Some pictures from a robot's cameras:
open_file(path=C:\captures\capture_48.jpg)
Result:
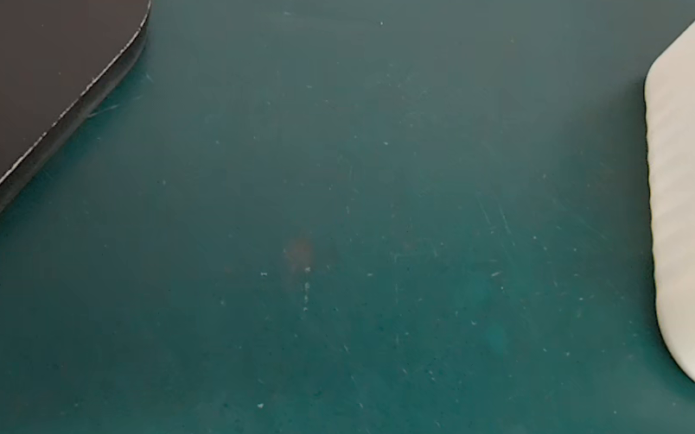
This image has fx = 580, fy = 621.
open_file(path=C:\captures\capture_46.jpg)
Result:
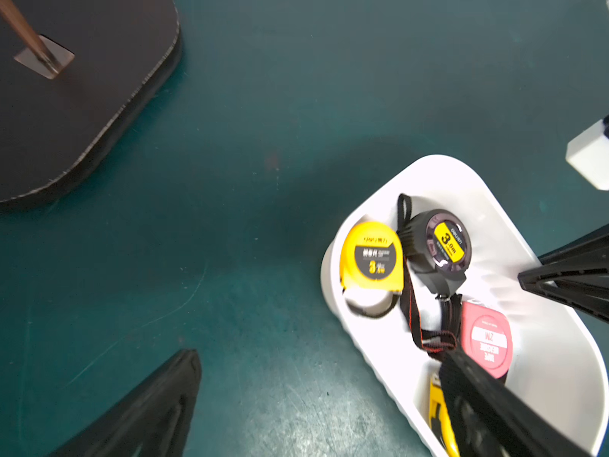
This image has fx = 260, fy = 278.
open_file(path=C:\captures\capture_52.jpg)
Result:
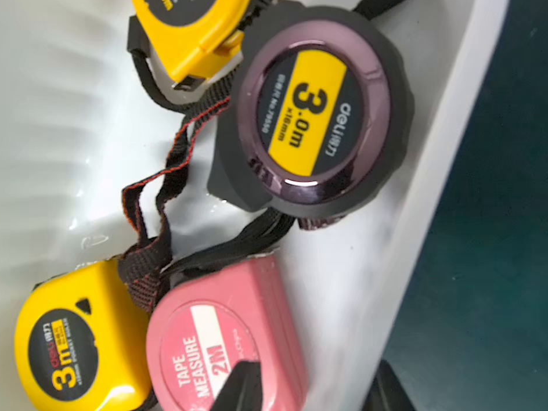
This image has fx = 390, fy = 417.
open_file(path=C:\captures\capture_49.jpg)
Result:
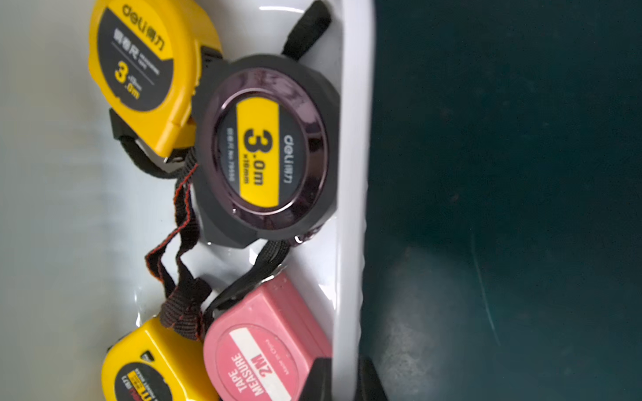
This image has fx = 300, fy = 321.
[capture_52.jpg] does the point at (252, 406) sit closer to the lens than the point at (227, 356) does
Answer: yes
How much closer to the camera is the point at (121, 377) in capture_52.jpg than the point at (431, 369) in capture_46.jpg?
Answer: 65 millimetres
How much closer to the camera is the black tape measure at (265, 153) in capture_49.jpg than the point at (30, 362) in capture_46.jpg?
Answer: 71 millimetres
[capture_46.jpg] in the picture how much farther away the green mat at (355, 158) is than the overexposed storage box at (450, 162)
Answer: 60 millimetres
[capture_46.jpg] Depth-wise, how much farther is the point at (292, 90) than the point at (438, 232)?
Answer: 45 millimetres
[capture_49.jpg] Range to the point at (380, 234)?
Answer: 136 millimetres
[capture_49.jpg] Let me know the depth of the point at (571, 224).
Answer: 112 millimetres
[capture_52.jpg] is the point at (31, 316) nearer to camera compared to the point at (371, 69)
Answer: no
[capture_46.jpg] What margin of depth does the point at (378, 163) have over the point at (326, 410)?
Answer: 53 millimetres
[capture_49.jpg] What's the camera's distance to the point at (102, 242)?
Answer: 161 millimetres
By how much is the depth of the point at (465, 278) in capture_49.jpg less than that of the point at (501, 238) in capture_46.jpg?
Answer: 80 millimetres
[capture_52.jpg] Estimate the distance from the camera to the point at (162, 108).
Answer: 178 millimetres
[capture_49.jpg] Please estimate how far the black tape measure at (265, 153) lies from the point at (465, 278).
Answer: 98 millimetres
